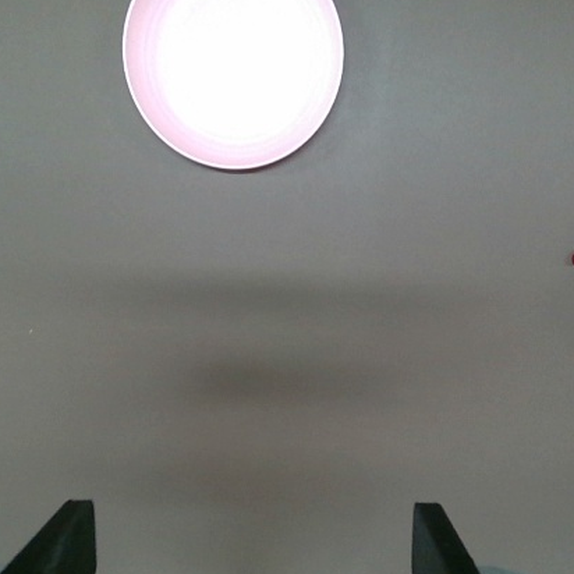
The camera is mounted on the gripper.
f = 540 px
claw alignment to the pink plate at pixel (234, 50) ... Left by 4.1cm, then up by 26.9cm
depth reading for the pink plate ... 49.5cm
